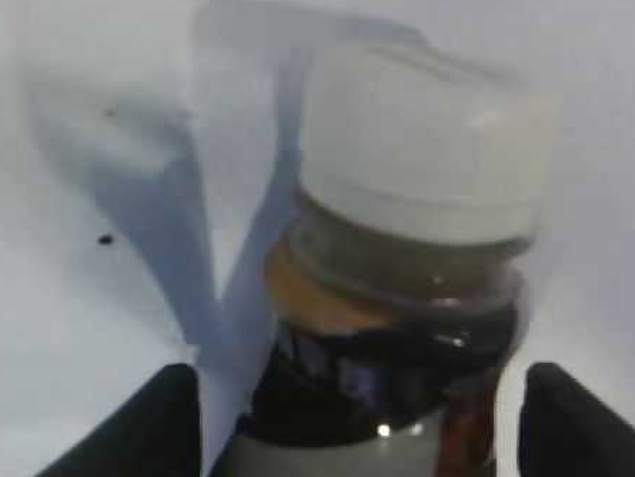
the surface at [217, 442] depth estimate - 14.8 centimetres
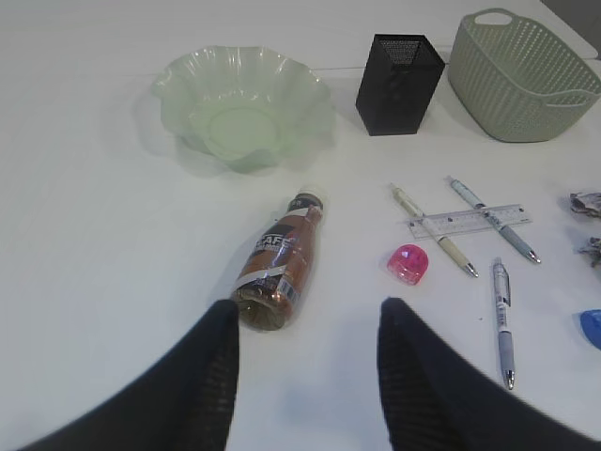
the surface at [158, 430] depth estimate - 6.6 centimetres
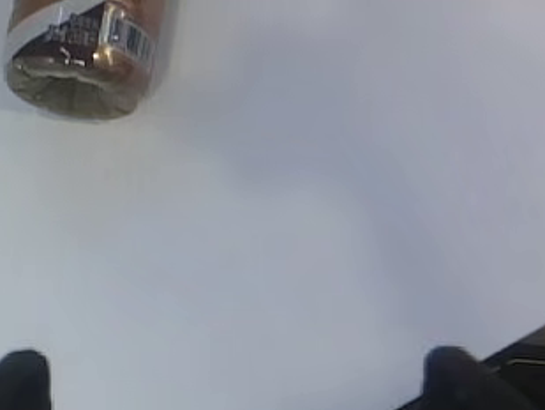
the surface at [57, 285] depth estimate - 35.3 centimetres
